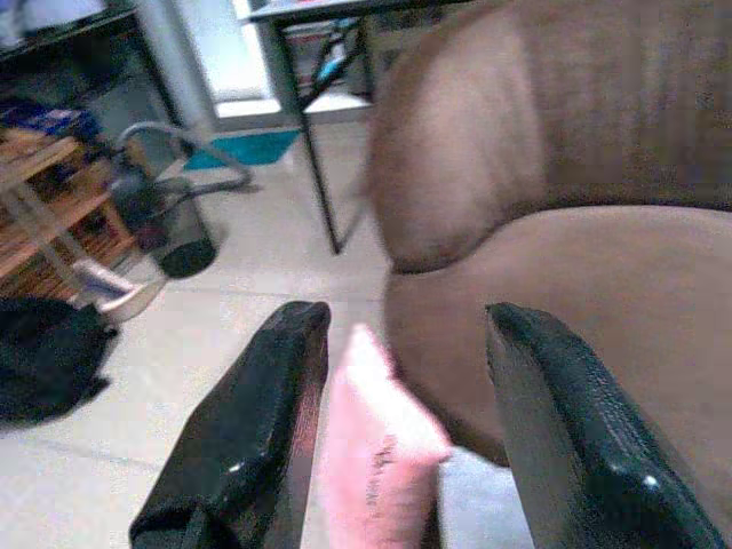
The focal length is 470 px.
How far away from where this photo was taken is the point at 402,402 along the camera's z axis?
25.17 inches

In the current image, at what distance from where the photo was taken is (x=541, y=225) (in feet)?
2.634

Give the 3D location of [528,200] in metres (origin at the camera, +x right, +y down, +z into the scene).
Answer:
(0.280, -0.135, 0.827)

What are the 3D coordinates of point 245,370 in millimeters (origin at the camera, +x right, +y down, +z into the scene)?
(-20, 15, 72)

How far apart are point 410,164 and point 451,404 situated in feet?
1.089

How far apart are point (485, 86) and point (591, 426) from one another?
739mm

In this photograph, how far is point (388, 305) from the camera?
0.746m

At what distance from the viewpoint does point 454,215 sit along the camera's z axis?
0.715 m

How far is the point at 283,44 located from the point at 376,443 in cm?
89.1

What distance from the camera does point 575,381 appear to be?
0.068 meters

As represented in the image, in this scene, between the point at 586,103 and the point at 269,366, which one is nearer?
the point at 269,366

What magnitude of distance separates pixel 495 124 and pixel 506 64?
0.094m

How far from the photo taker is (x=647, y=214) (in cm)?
78.6

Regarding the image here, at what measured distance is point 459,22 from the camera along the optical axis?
73.7 cm

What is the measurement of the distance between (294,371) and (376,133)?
0.647 metres

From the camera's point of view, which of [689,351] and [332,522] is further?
[332,522]

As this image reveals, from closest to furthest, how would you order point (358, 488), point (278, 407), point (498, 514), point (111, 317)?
point (278, 407), point (498, 514), point (358, 488), point (111, 317)

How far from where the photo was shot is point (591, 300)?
62.1 cm

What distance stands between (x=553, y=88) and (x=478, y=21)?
0.524 feet

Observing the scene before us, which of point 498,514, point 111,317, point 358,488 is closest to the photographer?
point 498,514

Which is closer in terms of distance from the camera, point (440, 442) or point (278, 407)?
point (278, 407)

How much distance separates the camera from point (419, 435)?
1.936ft

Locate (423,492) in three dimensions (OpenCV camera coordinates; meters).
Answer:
(0.065, 0.273, 0.585)
